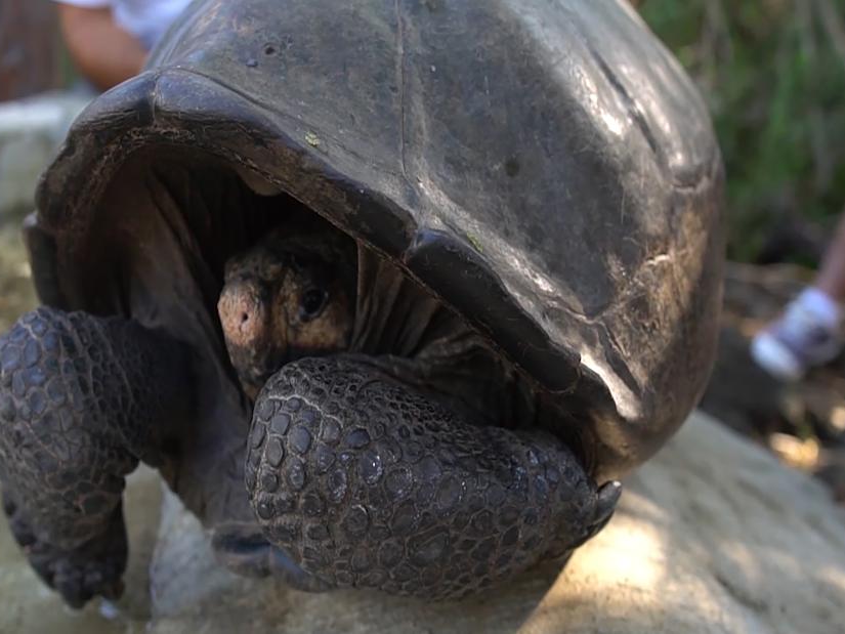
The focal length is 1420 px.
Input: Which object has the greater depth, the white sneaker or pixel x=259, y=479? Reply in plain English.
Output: I think the white sneaker.
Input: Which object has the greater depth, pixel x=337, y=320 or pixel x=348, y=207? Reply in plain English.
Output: I think pixel x=337, y=320.
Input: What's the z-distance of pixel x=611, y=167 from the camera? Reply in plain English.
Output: Estimated at 128 centimeters.
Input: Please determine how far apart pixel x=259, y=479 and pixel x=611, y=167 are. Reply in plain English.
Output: My estimate is 42 centimeters.
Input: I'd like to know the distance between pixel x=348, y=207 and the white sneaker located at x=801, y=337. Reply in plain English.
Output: The distance is about 171 centimeters.
